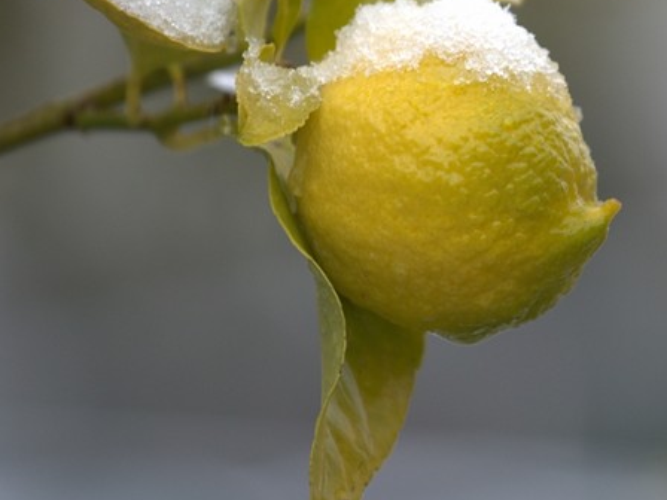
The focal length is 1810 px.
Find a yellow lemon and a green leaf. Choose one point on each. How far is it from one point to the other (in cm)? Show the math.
Yellow lemon: pixel (447, 168), depth ~ 34.2 cm
Green leaf: pixel (350, 386), depth ~ 36.5 cm
Offset across the image ~ 4.8 cm
Depth offset = 36.5 - 34.2 = 2.3 cm
Straight-line distance = sqrt(offset across the image**2 + depth offset**2) = sqrt(4.8**2 + 2.3**2) = 5.3 cm
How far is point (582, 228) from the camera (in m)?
0.348
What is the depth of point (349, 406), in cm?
36.0
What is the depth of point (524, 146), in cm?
34.3
